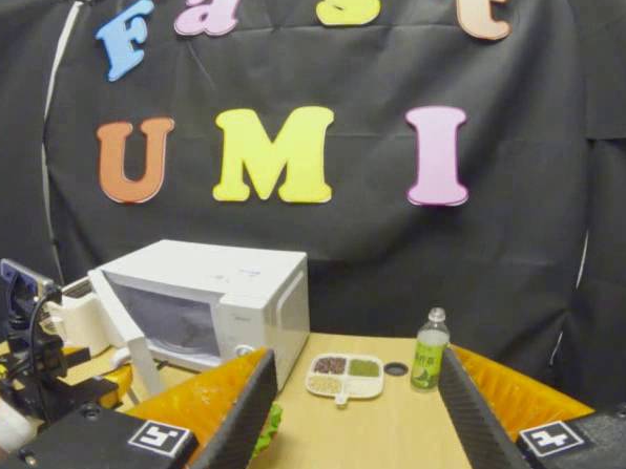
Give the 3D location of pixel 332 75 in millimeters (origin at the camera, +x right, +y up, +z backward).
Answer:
(46, 521, -873)

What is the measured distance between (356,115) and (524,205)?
0.544 metres

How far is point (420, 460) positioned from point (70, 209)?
1.485 meters

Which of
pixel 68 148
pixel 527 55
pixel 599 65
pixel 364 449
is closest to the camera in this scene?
pixel 364 449

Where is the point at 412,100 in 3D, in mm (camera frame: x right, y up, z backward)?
(265, 419, -828)

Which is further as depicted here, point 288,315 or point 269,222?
point 269,222

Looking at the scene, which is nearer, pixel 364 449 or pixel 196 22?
pixel 364 449

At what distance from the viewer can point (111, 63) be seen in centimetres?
97.6

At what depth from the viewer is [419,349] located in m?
0.569

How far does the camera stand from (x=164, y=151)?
100.9cm

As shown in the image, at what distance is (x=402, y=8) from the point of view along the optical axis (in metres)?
0.766

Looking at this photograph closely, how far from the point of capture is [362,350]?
2.496 feet

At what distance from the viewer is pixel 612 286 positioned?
0.579m

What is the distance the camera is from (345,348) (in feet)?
2.545

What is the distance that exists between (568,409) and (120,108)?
1365 mm

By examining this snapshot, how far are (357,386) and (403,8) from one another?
3.725 ft

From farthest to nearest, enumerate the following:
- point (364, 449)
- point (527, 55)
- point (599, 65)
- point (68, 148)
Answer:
1. point (68, 148)
2. point (527, 55)
3. point (599, 65)
4. point (364, 449)

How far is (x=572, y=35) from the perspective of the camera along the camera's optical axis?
1.993 ft

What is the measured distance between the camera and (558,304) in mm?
789

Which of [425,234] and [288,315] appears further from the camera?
[425,234]

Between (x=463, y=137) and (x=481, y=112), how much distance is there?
0.317 feet

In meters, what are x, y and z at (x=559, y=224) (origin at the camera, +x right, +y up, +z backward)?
(0.669, 0.028, -0.743)

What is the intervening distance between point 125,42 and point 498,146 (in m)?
1.370
